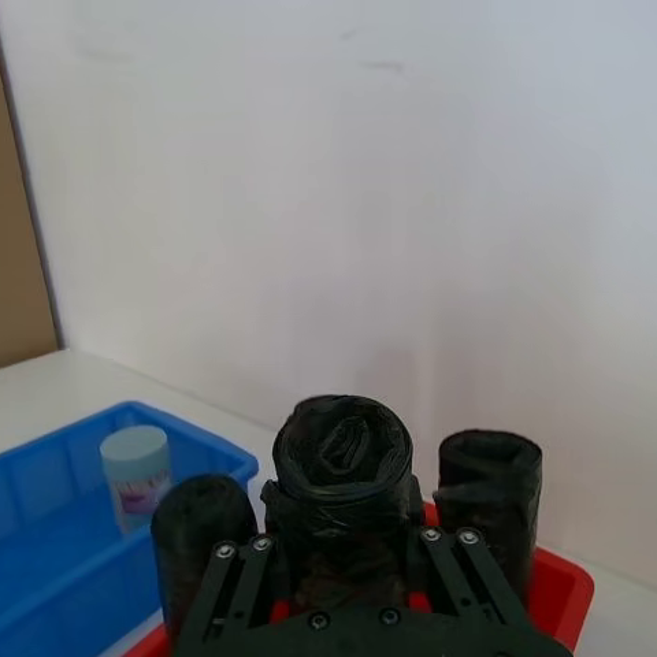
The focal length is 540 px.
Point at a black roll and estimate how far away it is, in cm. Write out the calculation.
Location: (489, 468)
Edge pixels: (437, 508), (536, 519)
Size in pixels = sqrt((536 - 437)^2 + (519 - 508)^2) = 100 px
Actual size ≈ 4.5 cm
Depth = focal length * actual size / size in pixels = 540 * 4.5 / 100 = 24.3 cm
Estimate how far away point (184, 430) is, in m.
0.455
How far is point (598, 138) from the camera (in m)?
0.318
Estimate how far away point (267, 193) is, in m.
0.495
